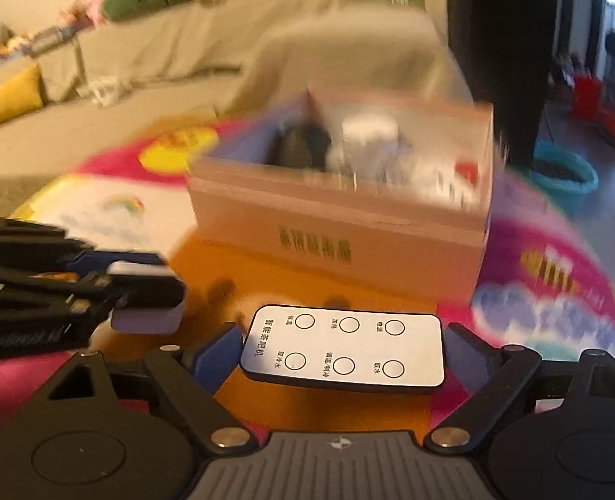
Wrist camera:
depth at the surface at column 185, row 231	295 mm
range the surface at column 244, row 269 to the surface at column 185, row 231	76 mm
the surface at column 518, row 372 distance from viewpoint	74 mm
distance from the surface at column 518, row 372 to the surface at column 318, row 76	480 mm
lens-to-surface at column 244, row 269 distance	254 mm
